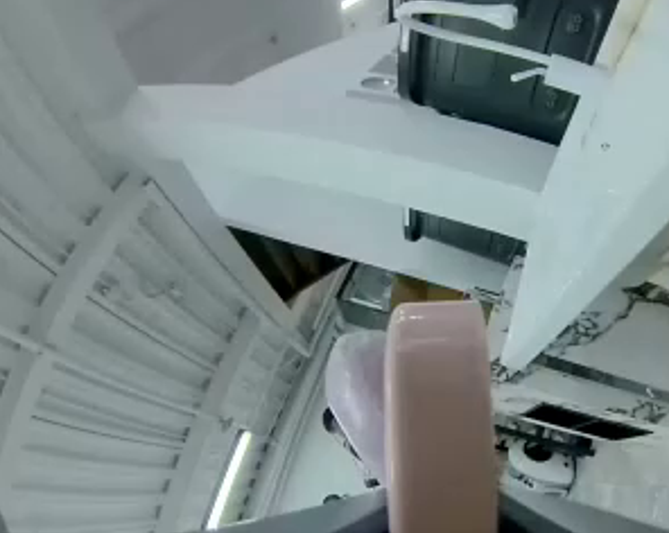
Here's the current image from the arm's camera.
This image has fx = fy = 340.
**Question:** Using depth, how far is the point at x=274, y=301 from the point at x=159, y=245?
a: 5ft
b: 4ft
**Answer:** b

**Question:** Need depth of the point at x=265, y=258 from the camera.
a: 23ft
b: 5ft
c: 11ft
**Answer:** c

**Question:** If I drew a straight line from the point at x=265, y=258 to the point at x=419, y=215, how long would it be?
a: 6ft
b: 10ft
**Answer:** a

